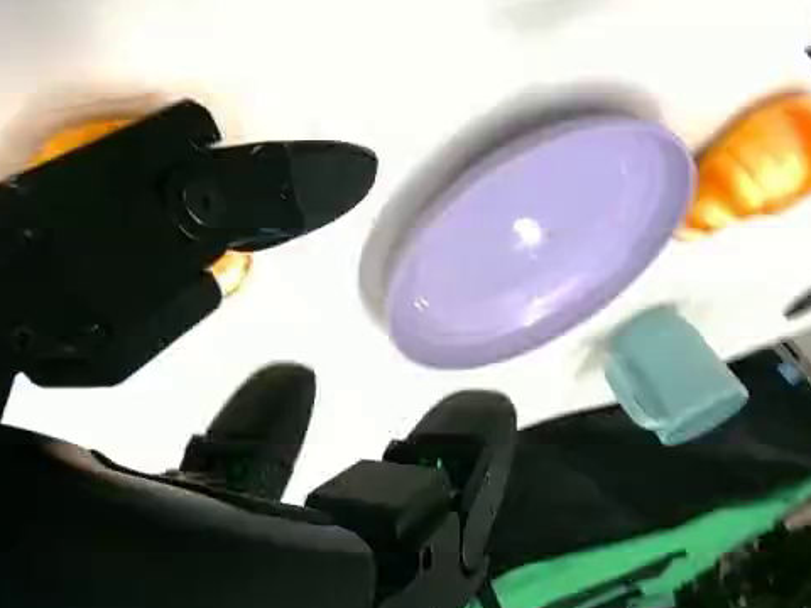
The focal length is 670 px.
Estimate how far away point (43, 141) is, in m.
0.229
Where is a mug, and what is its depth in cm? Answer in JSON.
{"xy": [671, 382], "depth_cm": 52.2}
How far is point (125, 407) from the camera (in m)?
0.370
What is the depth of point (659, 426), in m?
0.528
